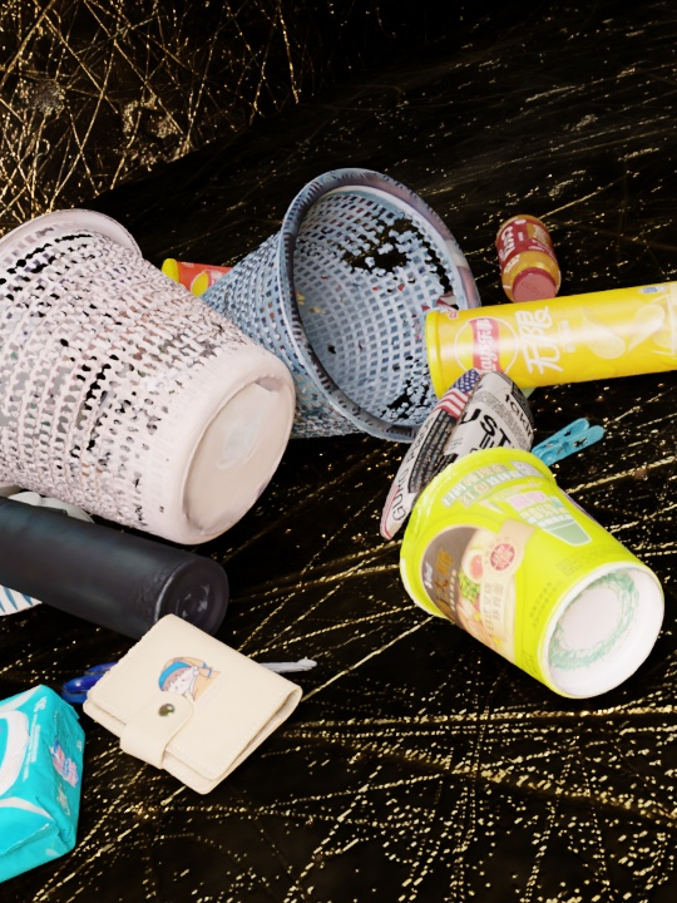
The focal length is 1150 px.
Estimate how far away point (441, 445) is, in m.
0.781
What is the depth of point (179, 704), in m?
0.679
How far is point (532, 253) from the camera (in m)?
1.117
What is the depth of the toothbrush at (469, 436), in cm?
90.5
